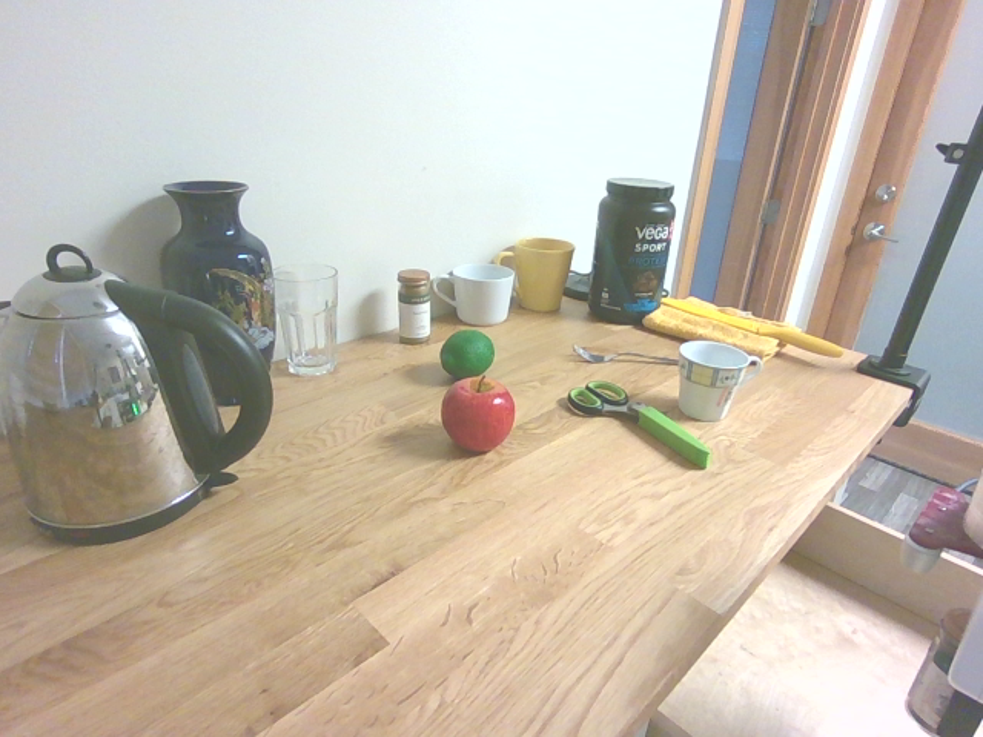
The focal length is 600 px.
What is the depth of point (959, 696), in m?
0.467
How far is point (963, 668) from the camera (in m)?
0.402
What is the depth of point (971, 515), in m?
0.449
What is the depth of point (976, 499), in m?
0.446
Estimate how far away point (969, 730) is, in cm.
47.2
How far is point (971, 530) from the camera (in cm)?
44.6
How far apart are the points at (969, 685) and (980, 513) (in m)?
0.118
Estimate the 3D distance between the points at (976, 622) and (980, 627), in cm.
0.3
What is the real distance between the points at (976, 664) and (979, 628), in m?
0.025
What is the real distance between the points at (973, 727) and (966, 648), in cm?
13.2
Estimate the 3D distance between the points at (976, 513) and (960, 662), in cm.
10.8
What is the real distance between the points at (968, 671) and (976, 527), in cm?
10.2
